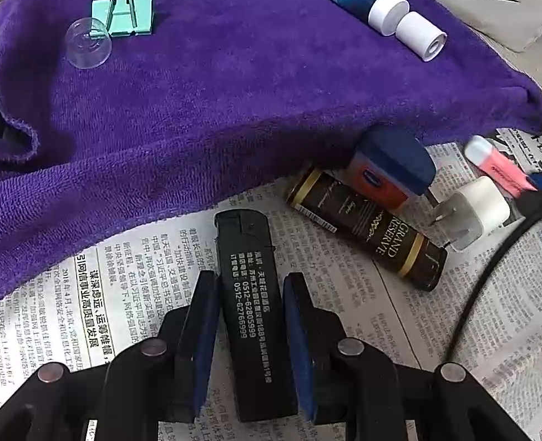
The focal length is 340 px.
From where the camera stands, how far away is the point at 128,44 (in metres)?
0.176

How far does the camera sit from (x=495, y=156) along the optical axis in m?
0.175

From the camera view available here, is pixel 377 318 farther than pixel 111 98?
No

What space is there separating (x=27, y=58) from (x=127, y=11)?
7.2cm

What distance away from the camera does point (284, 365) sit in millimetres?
106

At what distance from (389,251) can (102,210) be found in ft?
0.376

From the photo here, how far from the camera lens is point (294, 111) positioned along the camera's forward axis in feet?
0.561

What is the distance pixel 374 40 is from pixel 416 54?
3.8cm

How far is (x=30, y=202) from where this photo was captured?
0.093m

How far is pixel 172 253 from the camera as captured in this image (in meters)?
0.131

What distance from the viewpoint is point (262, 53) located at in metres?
0.190

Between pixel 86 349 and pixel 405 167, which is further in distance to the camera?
pixel 405 167

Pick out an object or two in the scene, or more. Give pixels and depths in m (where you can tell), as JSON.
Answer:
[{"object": "teal binder clip", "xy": [122, 13], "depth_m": 0.173}, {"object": "clear cap", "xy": [87, 44]}, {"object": "blue-capped tub", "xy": [391, 166], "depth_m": 0.131}, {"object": "white charger plug", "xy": [475, 210], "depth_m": 0.138}, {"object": "purple towel", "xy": [233, 99], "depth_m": 0.168}, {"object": "blue-and-white tube", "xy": [380, 2], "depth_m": 0.205}]

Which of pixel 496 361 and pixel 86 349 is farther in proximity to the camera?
pixel 496 361

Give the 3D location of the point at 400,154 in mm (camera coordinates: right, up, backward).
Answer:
(53, 26, -131)

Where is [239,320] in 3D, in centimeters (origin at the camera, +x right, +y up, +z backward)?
(-1.0, -3.4, -11.3)

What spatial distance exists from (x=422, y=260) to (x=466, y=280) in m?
0.035

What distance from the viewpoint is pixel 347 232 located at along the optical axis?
140mm
